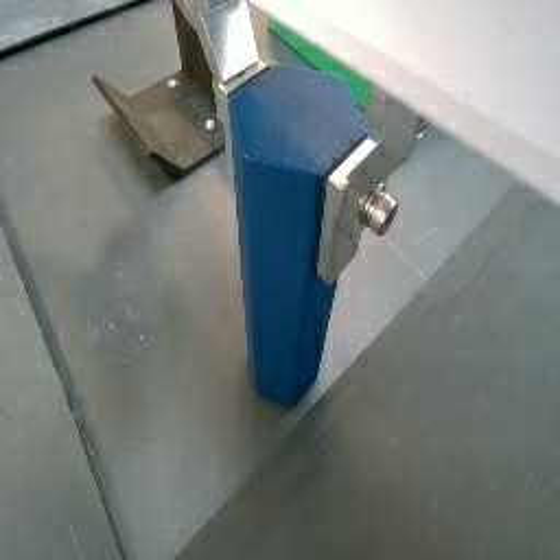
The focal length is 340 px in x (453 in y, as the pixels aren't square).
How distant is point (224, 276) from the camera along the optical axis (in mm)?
274

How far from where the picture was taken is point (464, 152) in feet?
1.130

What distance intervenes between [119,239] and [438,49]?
27.8 cm

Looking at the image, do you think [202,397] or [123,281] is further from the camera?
[123,281]

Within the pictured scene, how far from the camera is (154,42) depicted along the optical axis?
443mm

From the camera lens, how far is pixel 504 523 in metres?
0.107

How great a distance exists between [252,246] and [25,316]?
200 mm

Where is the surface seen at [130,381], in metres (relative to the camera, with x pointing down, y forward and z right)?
(0.053, 0.235, -0.099)

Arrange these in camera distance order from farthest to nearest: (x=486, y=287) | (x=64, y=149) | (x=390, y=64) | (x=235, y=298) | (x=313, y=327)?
1. (x=64, y=149)
2. (x=235, y=298)
3. (x=486, y=287)
4. (x=313, y=327)
5. (x=390, y=64)

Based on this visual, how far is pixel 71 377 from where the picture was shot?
0.774ft

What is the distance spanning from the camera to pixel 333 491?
154 mm

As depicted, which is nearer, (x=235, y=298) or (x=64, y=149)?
(x=235, y=298)

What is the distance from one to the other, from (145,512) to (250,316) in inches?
4.48

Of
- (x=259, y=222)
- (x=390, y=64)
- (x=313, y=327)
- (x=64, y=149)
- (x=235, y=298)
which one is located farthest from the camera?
(x=64, y=149)

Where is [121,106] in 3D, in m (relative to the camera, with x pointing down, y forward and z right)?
(-0.124, 0.322, -0.145)

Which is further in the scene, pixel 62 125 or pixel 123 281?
pixel 62 125

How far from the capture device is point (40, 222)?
0.989ft

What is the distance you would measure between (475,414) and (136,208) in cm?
28.2

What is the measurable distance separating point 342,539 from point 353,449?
39 mm

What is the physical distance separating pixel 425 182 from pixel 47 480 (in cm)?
33.7

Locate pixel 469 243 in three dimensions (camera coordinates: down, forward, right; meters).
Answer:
(-0.022, 0.271, 0.156)

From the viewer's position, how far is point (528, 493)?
0.110 m

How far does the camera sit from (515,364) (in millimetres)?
153
